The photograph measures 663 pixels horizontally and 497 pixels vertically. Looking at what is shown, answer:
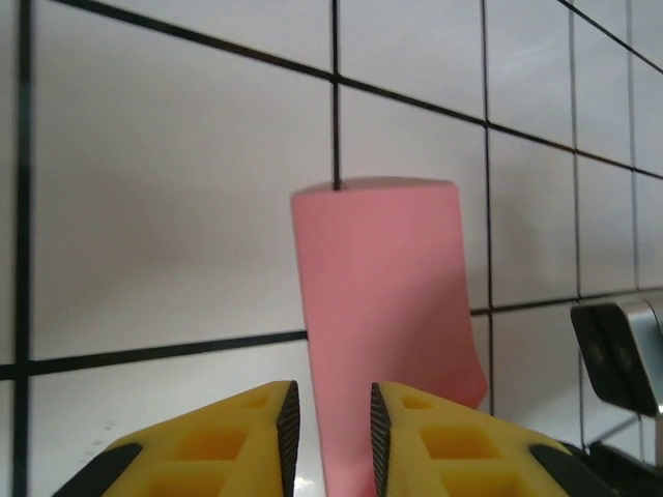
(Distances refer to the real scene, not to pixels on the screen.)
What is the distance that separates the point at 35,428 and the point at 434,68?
0.21m

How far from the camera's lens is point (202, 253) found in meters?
0.13

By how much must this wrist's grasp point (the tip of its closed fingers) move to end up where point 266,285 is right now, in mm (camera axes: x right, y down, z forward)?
(-23, -22, 50)

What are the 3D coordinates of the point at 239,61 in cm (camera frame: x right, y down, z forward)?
(-3.1, -6.5, 14.0)

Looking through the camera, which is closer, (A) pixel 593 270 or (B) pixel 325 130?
(B) pixel 325 130

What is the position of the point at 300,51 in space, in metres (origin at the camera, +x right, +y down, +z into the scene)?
(-0.011, -0.076, 0.154)

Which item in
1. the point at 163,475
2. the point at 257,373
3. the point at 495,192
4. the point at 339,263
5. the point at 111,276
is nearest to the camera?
the point at 163,475

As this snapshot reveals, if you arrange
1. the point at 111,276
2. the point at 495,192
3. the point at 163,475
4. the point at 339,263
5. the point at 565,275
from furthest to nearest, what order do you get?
the point at 565,275 > the point at 495,192 > the point at 339,263 > the point at 111,276 > the point at 163,475

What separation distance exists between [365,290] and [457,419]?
0.324ft

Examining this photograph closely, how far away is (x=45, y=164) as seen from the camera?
0.354 feet

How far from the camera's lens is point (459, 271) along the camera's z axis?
0.668ft

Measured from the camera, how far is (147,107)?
4.83 inches

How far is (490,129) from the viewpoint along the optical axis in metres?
0.22

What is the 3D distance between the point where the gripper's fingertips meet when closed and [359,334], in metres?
0.07

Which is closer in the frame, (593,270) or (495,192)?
(495,192)

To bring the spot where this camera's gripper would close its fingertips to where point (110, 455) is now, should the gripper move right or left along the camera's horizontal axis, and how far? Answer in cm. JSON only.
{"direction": "left", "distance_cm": 3.5}

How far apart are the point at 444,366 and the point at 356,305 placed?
0.205ft

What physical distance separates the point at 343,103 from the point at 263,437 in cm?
13.4

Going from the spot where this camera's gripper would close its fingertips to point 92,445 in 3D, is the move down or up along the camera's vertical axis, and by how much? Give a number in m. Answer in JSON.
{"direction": "down", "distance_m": 0.020}

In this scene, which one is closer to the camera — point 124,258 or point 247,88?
point 124,258

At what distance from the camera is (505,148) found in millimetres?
229

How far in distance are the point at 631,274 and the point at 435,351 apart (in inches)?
9.27

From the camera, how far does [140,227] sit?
12.1 cm

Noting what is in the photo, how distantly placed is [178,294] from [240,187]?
1.60 inches

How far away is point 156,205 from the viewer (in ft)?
0.41

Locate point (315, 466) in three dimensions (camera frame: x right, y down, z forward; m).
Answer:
(-0.005, 0.081, 0.153)

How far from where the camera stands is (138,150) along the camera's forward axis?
0.397 ft
